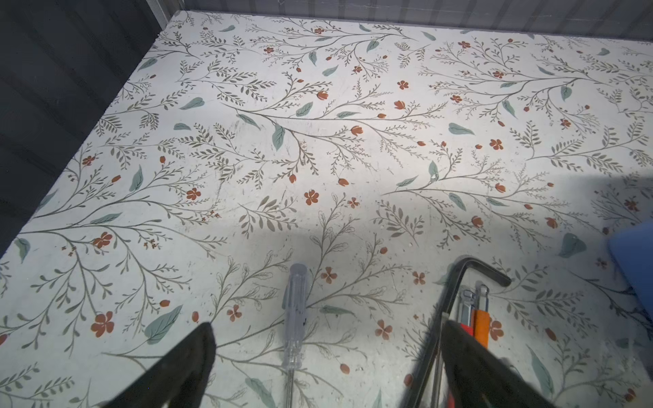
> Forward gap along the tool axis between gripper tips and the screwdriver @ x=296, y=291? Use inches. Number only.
3.2
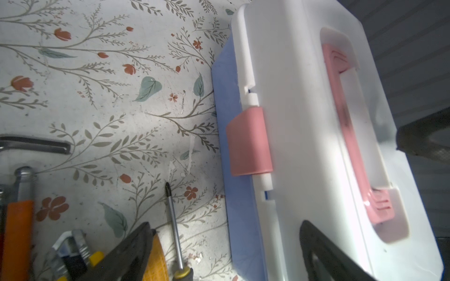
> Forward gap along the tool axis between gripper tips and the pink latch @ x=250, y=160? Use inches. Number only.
1.6
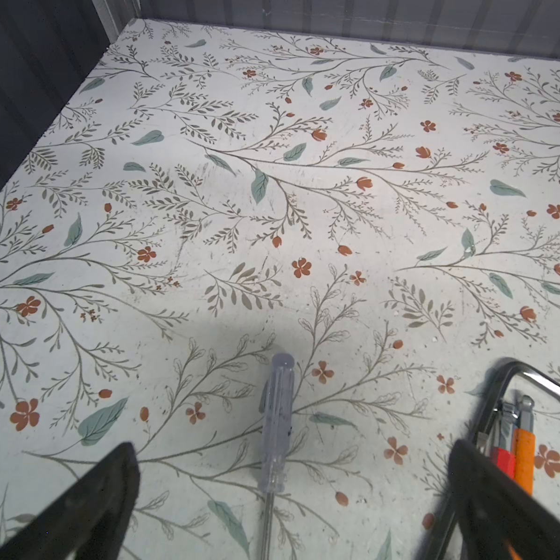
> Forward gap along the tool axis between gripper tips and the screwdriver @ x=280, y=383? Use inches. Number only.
3.8
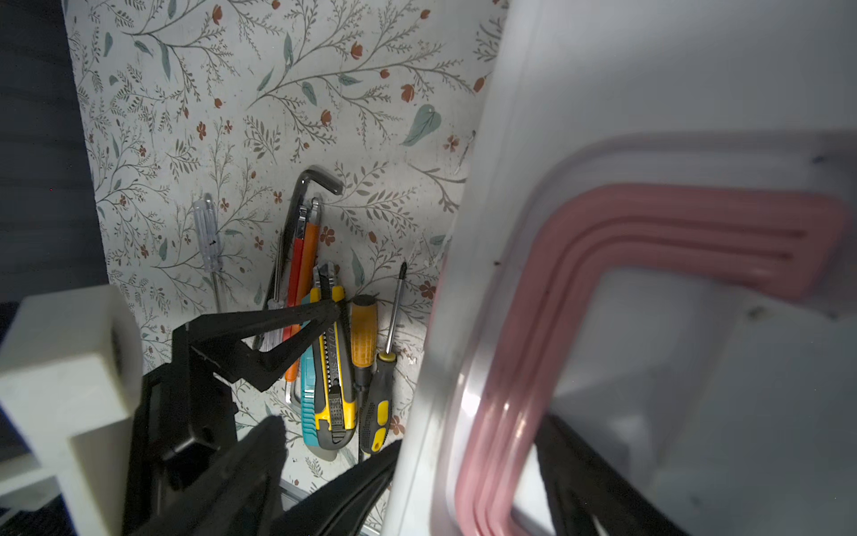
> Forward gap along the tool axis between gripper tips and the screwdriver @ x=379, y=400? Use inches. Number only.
4.4
